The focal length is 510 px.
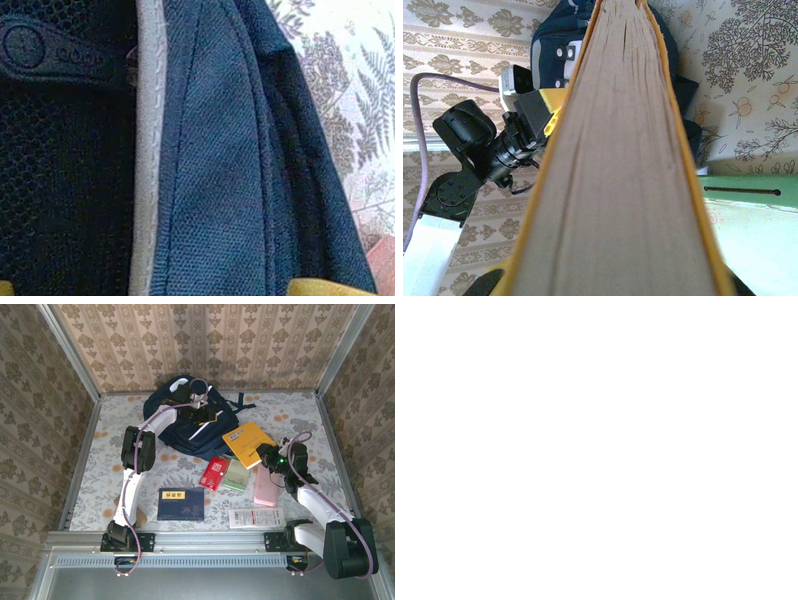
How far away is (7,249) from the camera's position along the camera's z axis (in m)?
0.08

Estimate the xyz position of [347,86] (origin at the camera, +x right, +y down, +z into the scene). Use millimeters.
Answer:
(100, -42, 354)

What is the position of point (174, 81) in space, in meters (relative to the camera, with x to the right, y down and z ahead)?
(-0.005, -0.014, 0.102)

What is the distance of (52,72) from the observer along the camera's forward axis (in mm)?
84

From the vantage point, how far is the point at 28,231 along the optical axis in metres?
0.08

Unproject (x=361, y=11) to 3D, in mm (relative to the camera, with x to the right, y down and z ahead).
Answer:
(119, -100, 378)

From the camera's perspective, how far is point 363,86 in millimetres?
377

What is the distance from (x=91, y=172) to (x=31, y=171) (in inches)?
0.43

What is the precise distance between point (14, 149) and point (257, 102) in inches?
2.95

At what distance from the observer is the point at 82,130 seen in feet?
0.30

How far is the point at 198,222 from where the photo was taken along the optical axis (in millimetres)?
110

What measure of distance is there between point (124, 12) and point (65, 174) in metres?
0.04

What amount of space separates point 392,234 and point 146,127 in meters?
0.37

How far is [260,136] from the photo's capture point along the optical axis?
0.14m

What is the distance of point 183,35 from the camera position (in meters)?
0.11

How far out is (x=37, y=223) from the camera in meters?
0.09
